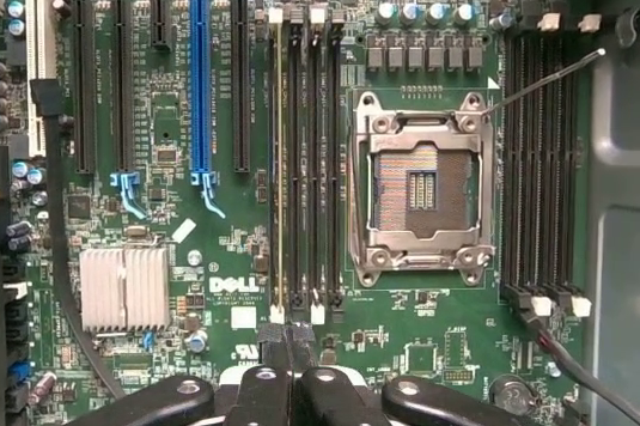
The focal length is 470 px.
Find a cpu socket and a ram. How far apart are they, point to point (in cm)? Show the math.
Cpu socket: pixel (421, 181), depth: about 24.9 cm
Ram: pixel (278, 163), depth: about 24.8 cm
Gap across the image: about 7.7 cm
Depth gap = 24.9 - 24.8 = 0.1 cm
Distance = sqrt(gap across the image^2 + depth gap^2) = sqrt(7.7^2 + 0.1^2) = 7.7 cm
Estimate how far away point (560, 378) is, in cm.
25.8
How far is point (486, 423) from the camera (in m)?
0.089
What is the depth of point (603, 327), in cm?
24.6
